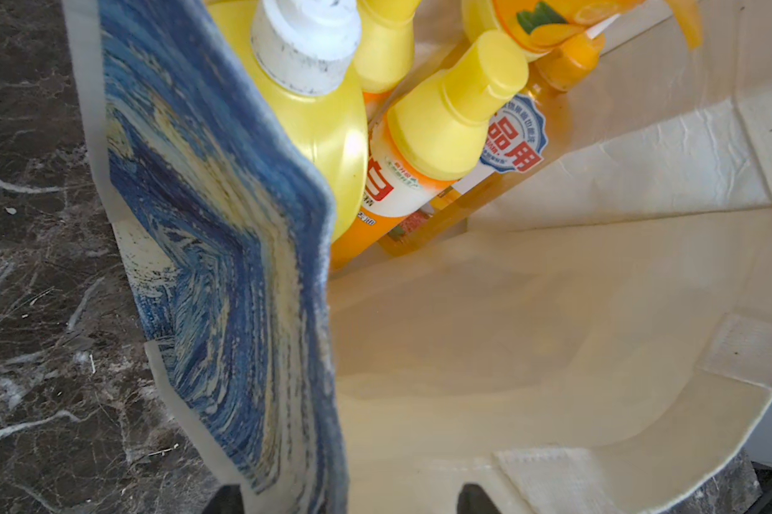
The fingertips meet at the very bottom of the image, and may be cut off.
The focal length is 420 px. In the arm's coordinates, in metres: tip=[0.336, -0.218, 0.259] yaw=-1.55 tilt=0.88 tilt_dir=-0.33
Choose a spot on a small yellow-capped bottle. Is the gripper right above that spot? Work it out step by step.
Small yellow-capped bottle: at (429, 133)
Where the gripper would land: (220, 454)
Error right in the image ≈ 0.058 m
Error up in the image ≈ 0.137 m
Image right, in the arm's axes = (cos(yaw), sin(yaw)) = (cos(-1.55), sin(-1.55)) = (0.021, -1.000)
Image up, in the arm's axes = (-sin(yaw), cos(yaw)) = (1.000, 0.021)
Move = error right × image right + error up × image up = 0.058 × (0.021, -1.000) + 0.137 × (1.000, 0.021) = (0.138, -0.055) m
Target = tip + move = (0.336, -0.218) + (0.138, -0.055) = (0.474, -0.273) m
Distance to move = √(0.138² + (-0.055)²) = 0.149 m
Lined up (within 0.02 m)? 0.149 ≥ 0.02, so no
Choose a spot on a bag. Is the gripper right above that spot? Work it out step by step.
Bag: at (683, 265)
Where the gripper would land: (220, 454)
Error right in the image ≈ 0.246 m
Error up in the image ≈ 0.106 m
Image right, in the arm's axes = (cos(yaw), sin(yaw)) = (cos(-1.55), sin(-1.55)) = (0.021, -1.000)
Image up, in the arm's axes = (-sin(yaw), cos(yaw)) = (1.000, 0.021)
Move = error right × image right + error up × image up = 0.246 × (0.021, -1.000) + 0.106 × (1.000, 0.021) = (0.111, -0.244) m
Target = tip + move = (0.336, -0.218) + (0.111, -0.244) = (0.447, -0.462) m
Distance to move = √(0.111² + (-0.244)²) = 0.268 m
Lined up (within 0.02 m)? 0.268 ≥ 0.02, so no
